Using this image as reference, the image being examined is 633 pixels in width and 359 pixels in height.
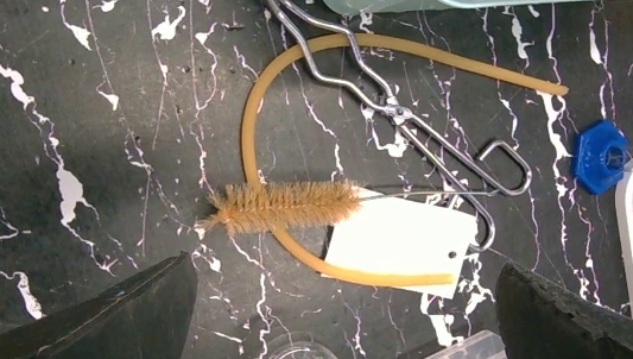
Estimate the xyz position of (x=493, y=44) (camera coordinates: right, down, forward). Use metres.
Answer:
(0.121, -0.092, 0.348)

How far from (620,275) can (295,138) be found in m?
0.30

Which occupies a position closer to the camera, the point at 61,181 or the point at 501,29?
the point at 61,181

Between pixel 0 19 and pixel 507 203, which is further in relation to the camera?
pixel 507 203

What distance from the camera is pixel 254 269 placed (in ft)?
1.00

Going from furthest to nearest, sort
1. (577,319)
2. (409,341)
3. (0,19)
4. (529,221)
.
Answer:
(529,221) → (409,341) → (0,19) → (577,319)

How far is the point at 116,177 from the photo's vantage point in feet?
0.91

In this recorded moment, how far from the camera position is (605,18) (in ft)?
1.25

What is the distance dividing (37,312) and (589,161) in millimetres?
377

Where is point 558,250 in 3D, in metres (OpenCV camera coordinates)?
(0.188, 0.055, 0.383)

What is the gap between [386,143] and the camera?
0.33 m

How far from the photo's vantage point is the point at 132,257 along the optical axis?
0.28 m

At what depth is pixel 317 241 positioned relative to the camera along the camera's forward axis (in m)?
0.32

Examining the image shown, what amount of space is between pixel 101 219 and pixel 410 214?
182 mm

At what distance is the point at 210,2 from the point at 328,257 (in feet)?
0.52

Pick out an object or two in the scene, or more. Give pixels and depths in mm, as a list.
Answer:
- bristle brush [284,203]: 286 mm
- tan-looped tag [403,243]: 330 mm
- blue-footed cylinder [603,156]: 375 mm

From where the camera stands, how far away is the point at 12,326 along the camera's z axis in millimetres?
266

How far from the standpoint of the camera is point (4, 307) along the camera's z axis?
0.26m
